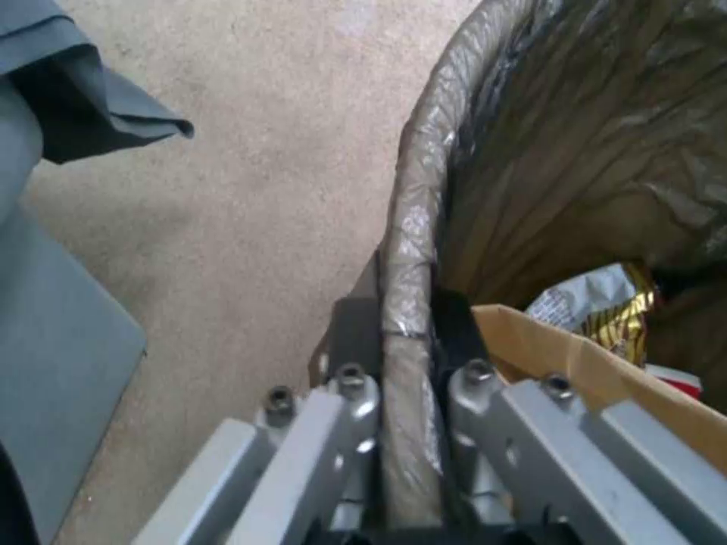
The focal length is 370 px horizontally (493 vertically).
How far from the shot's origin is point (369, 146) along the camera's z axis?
0.533 meters

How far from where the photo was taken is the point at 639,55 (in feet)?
0.555

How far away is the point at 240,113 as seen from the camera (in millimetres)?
524

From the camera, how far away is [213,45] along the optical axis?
1.797ft

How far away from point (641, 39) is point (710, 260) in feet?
0.403

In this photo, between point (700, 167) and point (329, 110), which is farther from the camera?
point (329, 110)

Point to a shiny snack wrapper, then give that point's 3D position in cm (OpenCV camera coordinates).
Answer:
(598, 303), at (16.0, 1.4, 24.7)

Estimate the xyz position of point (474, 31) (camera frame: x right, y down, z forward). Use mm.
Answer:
(41, -67, 134)

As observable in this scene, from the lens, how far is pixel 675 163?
20.1 cm

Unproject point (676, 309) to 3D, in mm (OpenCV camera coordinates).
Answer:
(208, 17, 240)

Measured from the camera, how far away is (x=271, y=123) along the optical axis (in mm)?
525

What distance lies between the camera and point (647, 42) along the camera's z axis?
0.542ft

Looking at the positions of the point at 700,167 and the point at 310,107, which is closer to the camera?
the point at 700,167

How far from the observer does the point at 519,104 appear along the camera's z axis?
16.8cm

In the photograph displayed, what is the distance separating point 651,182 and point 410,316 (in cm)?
19.3

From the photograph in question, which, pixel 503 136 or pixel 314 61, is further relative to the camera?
pixel 314 61

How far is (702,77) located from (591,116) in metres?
0.045

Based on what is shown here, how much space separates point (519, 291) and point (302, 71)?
16.75 inches
